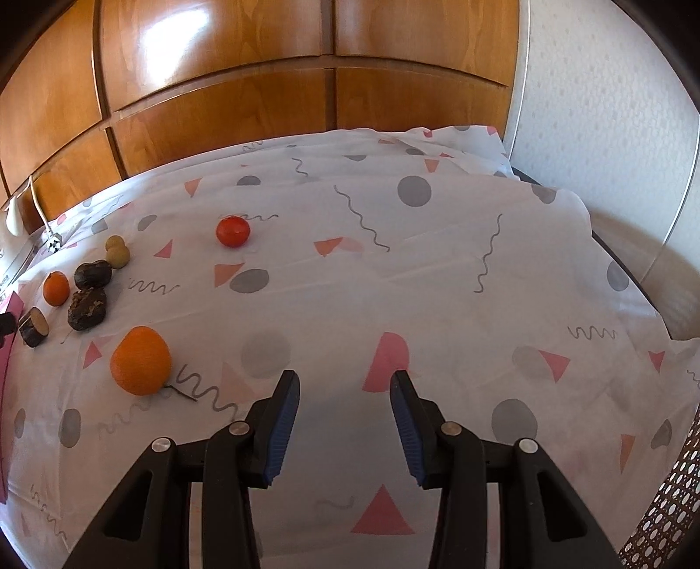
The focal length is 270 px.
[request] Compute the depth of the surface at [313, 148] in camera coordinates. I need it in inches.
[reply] Approximately 14.2 in
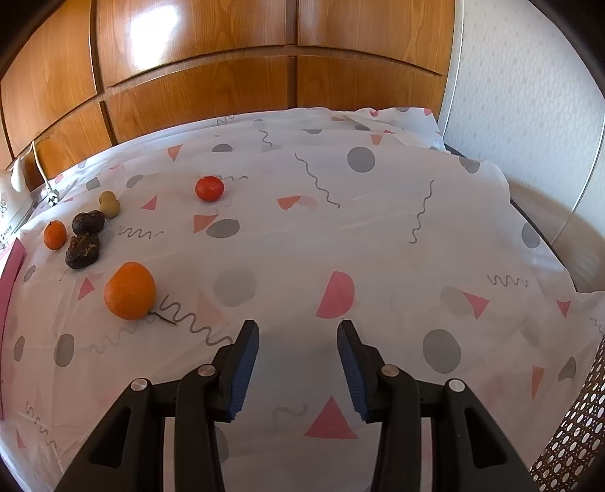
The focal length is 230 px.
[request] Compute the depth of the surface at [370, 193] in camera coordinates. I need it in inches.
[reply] Approximately 8.7 in
